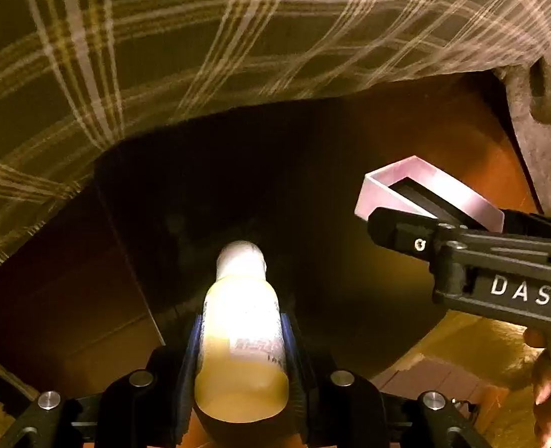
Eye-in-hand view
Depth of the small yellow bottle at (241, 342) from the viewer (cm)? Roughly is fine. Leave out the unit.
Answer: 9
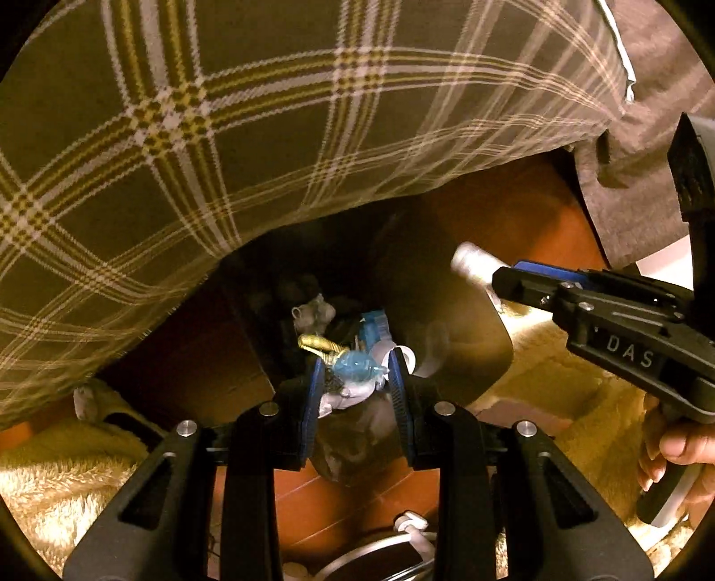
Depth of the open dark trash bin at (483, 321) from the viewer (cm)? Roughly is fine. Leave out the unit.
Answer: 22
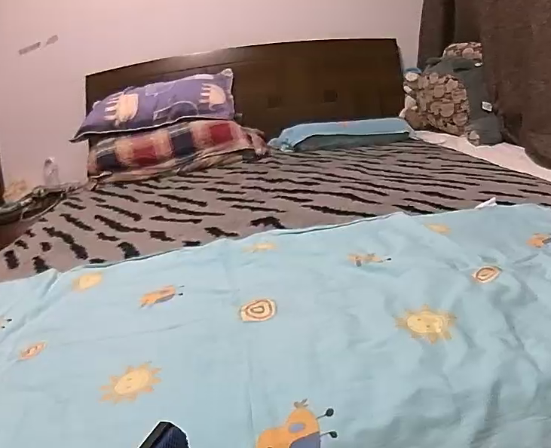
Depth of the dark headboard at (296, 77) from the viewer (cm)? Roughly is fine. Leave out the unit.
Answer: 209
